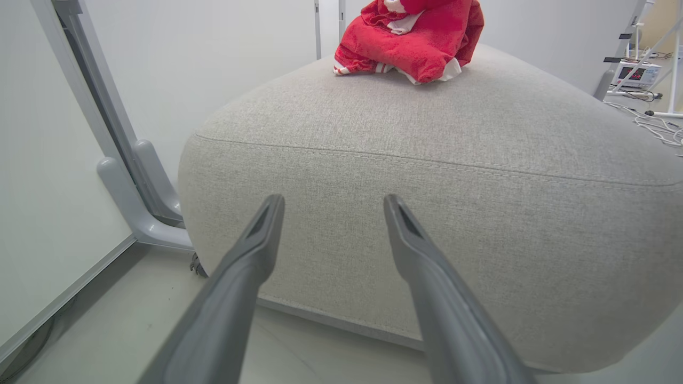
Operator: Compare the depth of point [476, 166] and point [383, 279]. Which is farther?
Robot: point [383, 279]
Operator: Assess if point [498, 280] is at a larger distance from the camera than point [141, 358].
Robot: no
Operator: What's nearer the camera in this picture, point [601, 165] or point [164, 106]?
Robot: point [601, 165]
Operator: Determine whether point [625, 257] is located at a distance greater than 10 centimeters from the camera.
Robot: yes
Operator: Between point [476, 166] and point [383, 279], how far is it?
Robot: 14.0 centimeters
